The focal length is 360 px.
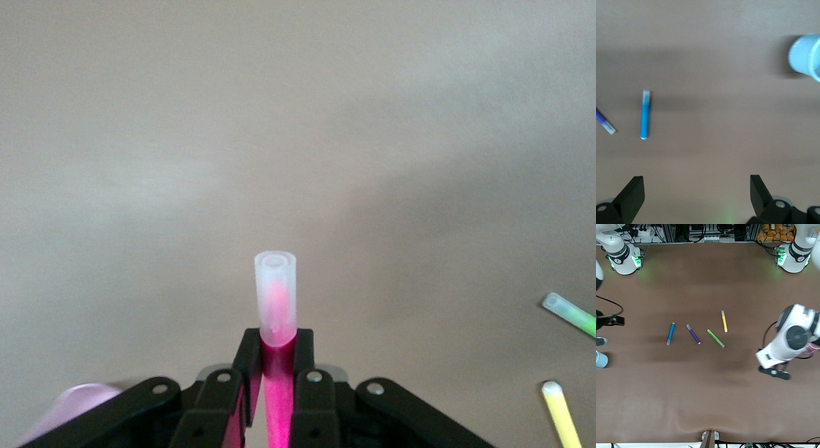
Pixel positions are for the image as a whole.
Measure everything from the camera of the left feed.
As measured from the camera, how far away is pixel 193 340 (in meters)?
0.345

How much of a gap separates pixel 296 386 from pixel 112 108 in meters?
0.287

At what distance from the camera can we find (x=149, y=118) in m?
0.303

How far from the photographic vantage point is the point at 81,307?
33.9 cm

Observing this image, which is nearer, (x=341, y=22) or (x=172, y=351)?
(x=341, y=22)

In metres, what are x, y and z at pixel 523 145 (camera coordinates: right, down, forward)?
(0.187, -0.070, 0.302)

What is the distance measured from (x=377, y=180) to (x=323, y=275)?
97 millimetres

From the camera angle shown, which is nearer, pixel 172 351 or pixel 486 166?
pixel 486 166

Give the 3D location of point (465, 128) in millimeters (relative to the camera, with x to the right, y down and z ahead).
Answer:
(137, -83, 300)

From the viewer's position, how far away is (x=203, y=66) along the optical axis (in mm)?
294

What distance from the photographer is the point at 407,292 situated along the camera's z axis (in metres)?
0.331

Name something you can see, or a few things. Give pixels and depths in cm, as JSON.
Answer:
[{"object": "pink marker", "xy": [275, 374], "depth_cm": 15.0}]

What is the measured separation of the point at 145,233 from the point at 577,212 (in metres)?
0.382

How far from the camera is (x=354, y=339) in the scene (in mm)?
342

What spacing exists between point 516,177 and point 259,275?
10.59 inches

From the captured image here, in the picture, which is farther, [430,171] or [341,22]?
[430,171]

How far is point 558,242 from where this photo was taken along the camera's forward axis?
31.9cm

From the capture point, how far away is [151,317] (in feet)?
1.117
